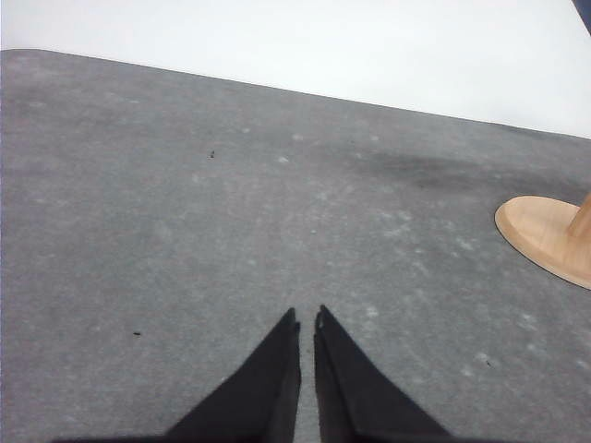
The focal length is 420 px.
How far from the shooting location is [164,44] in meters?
0.66

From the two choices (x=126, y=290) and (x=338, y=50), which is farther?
(x=338, y=50)

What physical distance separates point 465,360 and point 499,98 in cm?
58.6

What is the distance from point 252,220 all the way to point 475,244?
21.0cm

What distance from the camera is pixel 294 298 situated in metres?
0.29

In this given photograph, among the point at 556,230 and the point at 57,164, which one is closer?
the point at 57,164

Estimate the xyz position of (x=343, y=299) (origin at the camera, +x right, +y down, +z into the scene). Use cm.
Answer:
(2.6, 5.7, 30.3)

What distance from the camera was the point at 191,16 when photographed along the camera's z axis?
0.64 m

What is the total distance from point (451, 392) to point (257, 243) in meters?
0.18

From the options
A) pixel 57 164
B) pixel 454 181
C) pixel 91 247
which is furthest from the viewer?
pixel 454 181

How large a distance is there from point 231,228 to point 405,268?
149 millimetres

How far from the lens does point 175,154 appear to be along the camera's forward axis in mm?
444

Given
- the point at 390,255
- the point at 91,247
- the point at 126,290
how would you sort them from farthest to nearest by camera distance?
the point at 390,255
the point at 91,247
the point at 126,290

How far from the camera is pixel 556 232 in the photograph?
42.0cm

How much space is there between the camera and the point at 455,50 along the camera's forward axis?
677 mm

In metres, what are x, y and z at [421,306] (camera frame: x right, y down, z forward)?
(0.085, 0.064, 0.312)

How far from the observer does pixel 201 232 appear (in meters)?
0.34

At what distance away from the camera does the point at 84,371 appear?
0.731 feet

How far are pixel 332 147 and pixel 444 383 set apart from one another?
0.34 meters

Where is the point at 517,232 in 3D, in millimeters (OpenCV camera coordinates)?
(204, 11, 409)

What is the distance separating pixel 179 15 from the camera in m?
0.64

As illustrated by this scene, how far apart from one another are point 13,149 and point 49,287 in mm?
206

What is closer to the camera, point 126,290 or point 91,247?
point 126,290
